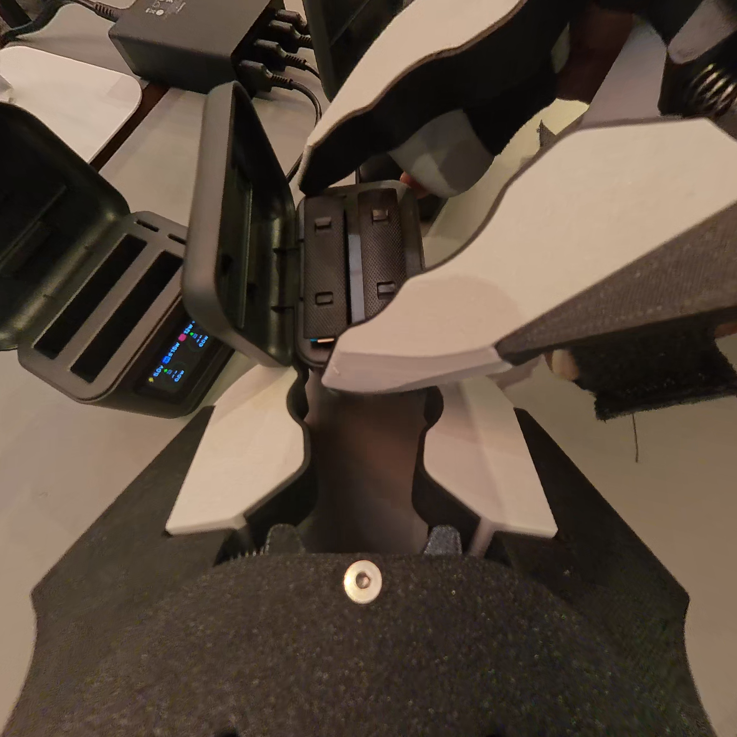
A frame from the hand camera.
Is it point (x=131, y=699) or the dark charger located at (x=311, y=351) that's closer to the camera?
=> Point (x=131, y=699)
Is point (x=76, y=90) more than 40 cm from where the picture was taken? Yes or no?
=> No
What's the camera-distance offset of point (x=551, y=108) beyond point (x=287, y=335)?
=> 8 cm
